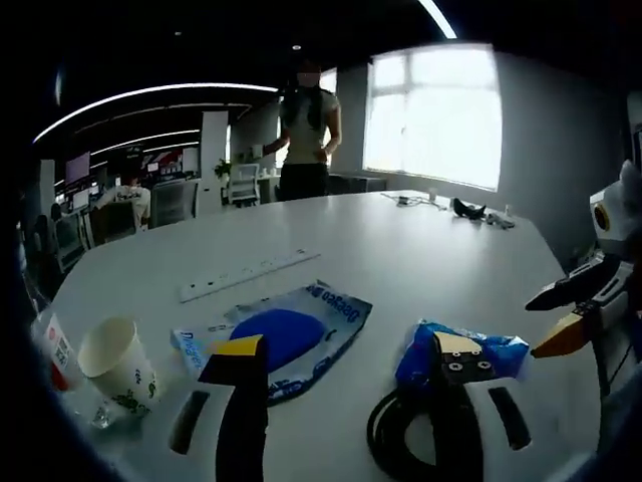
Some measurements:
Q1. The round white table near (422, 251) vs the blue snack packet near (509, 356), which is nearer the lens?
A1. The blue snack packet

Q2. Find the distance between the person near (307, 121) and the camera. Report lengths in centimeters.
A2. 118.8 cm

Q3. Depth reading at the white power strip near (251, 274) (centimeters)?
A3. 34.3 cm

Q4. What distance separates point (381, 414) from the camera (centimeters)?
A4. 13.5 cm

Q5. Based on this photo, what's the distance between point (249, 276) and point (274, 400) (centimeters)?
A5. 23.3 cm

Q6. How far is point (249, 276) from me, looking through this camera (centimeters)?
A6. 33.5 cm

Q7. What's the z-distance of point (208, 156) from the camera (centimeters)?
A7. 409.0 cm

